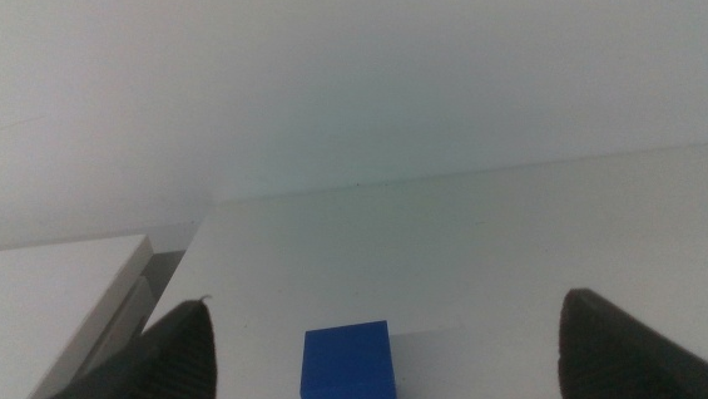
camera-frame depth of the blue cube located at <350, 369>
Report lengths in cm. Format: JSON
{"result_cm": 31.2}
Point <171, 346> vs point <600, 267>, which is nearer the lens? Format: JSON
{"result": "point <171, 346>"}
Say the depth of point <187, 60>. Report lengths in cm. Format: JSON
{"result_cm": 58.8}
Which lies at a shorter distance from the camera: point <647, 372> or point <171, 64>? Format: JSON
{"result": "point <647, 372>"}
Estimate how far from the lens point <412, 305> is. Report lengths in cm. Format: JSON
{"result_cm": 44.0}
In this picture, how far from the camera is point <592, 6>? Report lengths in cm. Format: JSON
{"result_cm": 55.2}
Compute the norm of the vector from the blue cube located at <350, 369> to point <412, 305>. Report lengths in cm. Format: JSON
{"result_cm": 13.7}
